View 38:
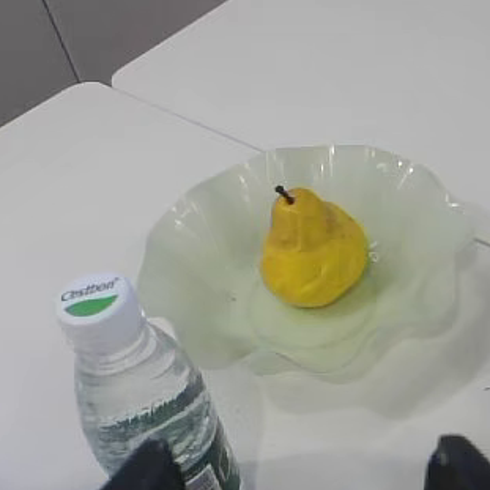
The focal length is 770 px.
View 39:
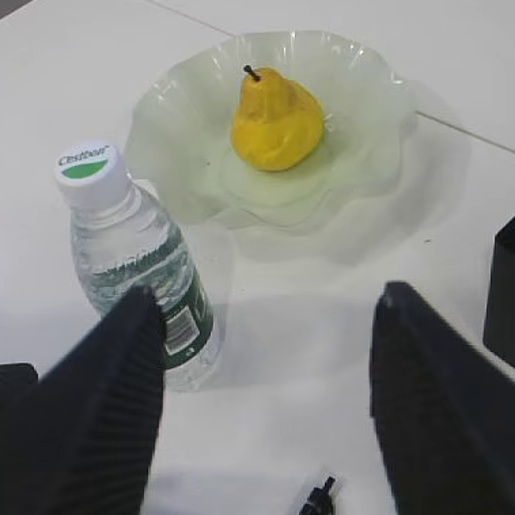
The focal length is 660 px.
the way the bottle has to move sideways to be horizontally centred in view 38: right.
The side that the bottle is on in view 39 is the left.
